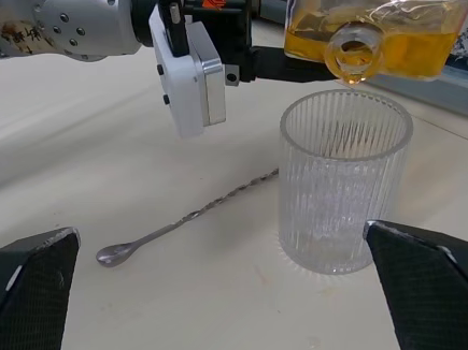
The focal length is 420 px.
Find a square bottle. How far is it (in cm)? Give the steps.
Location: (377, 25)
Endpoints: (285, 30), (463, 19)
Size in pixels = √((463 - 285)² + (30 - 19)²) = 178 px
Physical size ≈ 8.6 cm
Depth = focal length × physical size / size in pixels = 420 × 8.6 / 178 = 20.3 cm
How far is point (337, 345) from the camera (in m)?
0.23
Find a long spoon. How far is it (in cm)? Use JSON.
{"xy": [188, 219], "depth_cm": 31.4}
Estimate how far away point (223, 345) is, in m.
0.24
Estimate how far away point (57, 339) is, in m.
0.09
